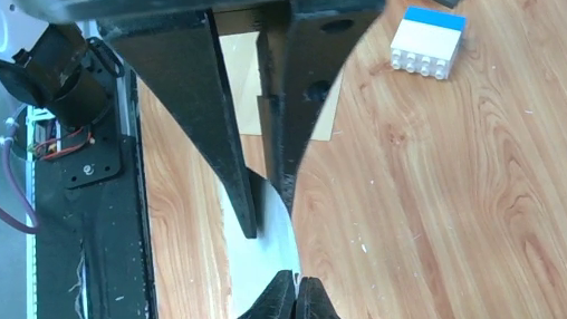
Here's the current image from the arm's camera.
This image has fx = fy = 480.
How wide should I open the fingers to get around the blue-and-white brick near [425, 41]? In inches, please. 2.6
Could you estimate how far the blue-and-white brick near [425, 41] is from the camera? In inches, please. 19.4
